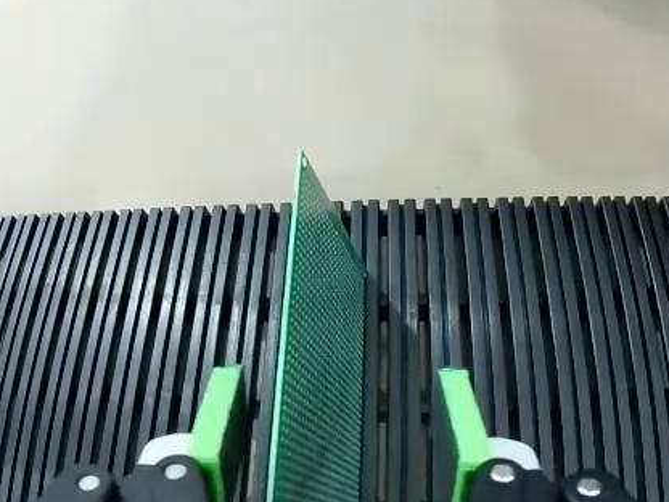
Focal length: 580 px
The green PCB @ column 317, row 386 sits 0.165 metres from the camera.
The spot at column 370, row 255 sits 0.242 metres from the camera.
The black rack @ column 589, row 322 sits 0.214 metres from the camera.
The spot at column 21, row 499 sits 0.199 metres from the camera.
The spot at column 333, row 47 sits 0.336 metres from the camera.
